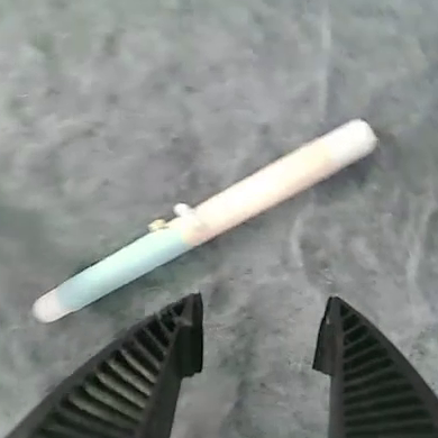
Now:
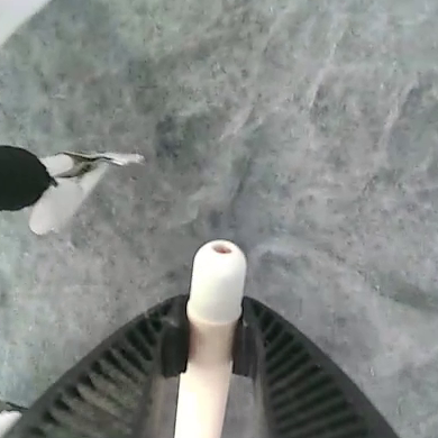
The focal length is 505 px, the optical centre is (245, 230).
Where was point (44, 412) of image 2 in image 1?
on the gripper
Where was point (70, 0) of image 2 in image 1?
out of view
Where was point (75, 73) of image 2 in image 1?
[25, 297]
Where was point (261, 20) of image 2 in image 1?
[213, 181]
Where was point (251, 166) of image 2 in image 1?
[255, 359]
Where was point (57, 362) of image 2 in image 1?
out of view
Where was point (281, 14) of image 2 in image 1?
[234, 166]
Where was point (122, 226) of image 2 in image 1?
out of view
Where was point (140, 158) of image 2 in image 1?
hidden
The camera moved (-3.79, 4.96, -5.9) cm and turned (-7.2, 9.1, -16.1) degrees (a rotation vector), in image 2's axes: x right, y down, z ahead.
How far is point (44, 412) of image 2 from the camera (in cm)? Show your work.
Match in image 1: it moves with the camera, so can't triangulate
Depth: about 8.9 cm
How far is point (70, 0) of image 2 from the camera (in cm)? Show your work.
Match in image 1: out of view, so can't triangulate
Depth: about 24.3 cm
